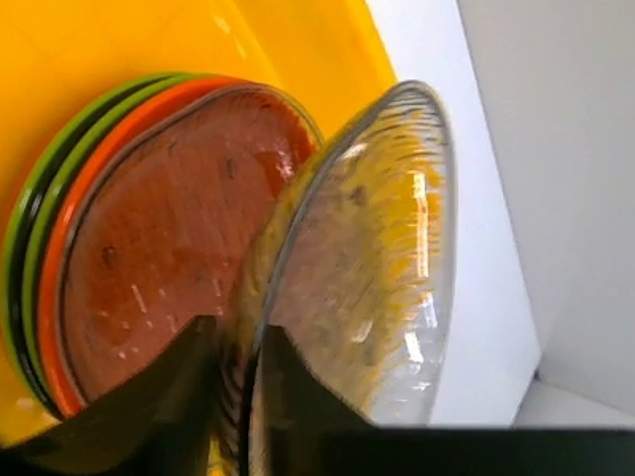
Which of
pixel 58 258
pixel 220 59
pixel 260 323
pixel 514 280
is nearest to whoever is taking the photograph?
pixel 260 323

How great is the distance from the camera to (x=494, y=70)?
1.611 ft

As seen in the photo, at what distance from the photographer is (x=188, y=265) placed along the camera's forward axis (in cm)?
23.6

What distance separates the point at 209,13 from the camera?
0.269 metres

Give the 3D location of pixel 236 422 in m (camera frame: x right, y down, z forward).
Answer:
(-0.017, 0.039, 0.131)

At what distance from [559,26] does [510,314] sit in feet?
1.191

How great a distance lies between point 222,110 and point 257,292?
0.104 metres

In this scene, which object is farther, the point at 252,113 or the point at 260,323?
the point at 252,113

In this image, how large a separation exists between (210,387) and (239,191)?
0.129 meters

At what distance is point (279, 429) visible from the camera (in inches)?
3.21

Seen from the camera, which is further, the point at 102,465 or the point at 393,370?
the point at 393,370

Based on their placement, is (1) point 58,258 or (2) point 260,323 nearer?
(2) point 260,323

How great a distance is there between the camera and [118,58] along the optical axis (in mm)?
238

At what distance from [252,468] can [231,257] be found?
0.133 meters

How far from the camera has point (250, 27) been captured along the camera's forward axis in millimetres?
288

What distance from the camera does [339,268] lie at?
0.643 feet

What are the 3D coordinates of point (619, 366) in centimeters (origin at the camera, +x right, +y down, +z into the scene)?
(36.9, 15.9, 79.2)

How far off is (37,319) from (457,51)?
1.235 feet

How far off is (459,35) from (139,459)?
1.480 feet

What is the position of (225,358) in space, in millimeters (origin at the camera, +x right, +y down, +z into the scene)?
(-21, 27, 137)

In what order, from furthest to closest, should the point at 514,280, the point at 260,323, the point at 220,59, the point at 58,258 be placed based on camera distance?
the point at 514,280
the point at 220,59
the point at 58,258
the point at 260,323

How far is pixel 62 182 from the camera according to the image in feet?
0.621

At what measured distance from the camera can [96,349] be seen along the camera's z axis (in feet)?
0.662
